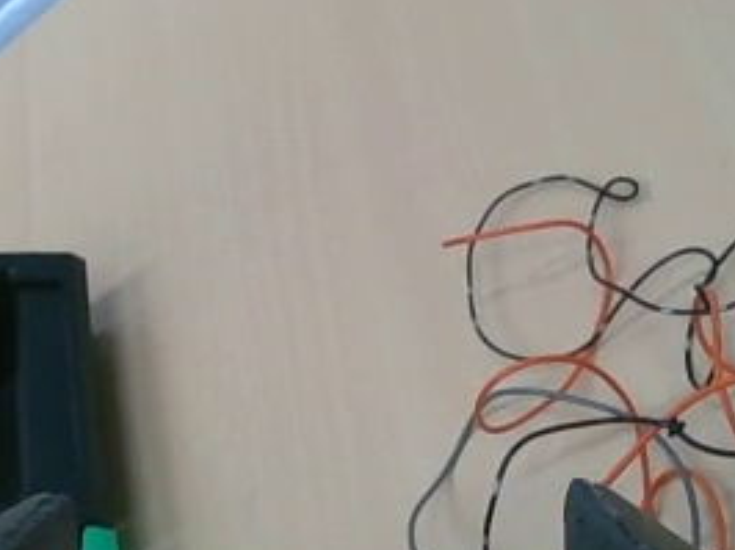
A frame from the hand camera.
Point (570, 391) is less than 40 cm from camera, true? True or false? true
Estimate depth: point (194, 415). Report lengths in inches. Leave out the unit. 16
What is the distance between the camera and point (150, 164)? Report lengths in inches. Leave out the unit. 19
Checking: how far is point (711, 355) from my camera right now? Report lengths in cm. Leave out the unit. 28
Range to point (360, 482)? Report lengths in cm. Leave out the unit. 35
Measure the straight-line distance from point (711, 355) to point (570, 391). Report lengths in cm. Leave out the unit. 5
